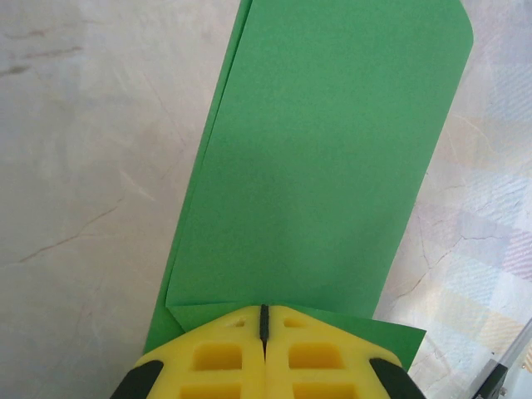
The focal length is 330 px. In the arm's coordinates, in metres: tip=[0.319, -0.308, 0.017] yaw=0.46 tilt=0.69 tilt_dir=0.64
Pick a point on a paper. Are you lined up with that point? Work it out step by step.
Paper: at (324, 165)
Going straight down, the gripper lands at: (259, 320)
Gap right in the image ≈ 0.023 m
Gap up in the image ≈ 0.042 m
Image right, in the arm's axes = (cos(yaw), sin(yaw)) = (cos(0.46), sin(0.46)) = (0.896, 0.444)
Image up, in the arm's axes = (-sin(yaw), cos(yaw)) = (-0.444, 0.896)
Move = gap right × image right + gap up × image up = 0.023 × (0.896, 0.444) + 0.042 × (-0.444, 0.896) = (0.002, 0.048) m
Goal = tip + move = (0.319, -0.308) + (0.002, 0.048) = (0.321, -0.260) m
Length of the move = √(0.002² + 0.048²) = 0.048 m
Lined up (within 0.02 m)? 0.048 ≥ 0.02, so no
